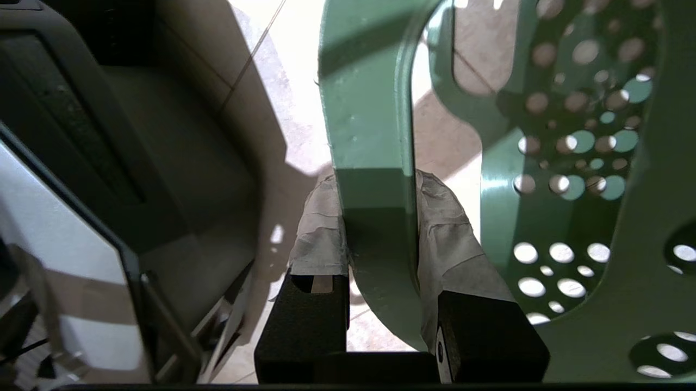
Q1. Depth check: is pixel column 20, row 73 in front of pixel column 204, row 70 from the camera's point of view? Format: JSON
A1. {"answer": true}

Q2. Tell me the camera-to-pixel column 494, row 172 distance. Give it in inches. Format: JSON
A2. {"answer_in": 13.9}

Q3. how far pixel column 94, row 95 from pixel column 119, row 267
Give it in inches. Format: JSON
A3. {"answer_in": 4.9}

